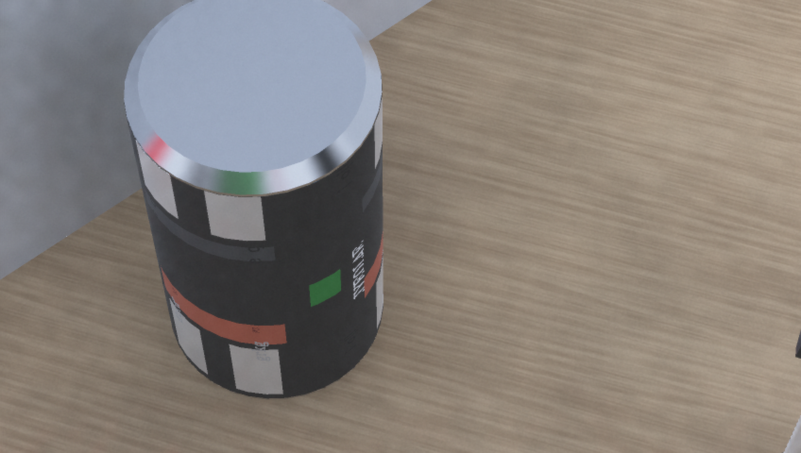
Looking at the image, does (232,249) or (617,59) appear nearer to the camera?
(232,249)

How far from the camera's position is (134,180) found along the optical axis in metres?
0.571

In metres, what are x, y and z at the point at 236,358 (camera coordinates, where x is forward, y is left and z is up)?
(0.512, 0.047, -0.038)

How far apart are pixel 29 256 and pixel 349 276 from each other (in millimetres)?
125

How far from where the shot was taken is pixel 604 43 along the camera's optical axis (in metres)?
0.609

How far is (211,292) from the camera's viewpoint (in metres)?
0.483

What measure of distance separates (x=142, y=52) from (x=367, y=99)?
0.060 metres

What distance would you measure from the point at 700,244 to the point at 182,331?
0.168 m

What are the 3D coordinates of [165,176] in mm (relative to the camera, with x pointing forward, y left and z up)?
(442, 59, 13)

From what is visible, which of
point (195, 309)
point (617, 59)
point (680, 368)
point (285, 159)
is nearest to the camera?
point (285, 159)

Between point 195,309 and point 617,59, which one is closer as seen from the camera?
point 195,309

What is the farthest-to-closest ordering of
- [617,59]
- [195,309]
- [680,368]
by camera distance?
[617,59]
[680,368]
[195,309]

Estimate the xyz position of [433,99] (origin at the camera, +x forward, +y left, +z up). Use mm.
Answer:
(596, -11, 43)

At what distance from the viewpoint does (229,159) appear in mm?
436

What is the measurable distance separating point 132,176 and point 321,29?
0.133m

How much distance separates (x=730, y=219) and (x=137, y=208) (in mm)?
192

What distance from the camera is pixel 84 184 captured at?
553 millimetres

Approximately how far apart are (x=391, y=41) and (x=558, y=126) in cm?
6.6

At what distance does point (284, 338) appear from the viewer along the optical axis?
0.500 metres

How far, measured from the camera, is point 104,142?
1.786 ft

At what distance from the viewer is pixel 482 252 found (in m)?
0.565

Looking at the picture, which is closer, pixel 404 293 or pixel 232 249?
pixel 232 249

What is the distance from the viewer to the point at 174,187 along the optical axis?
44.4cm
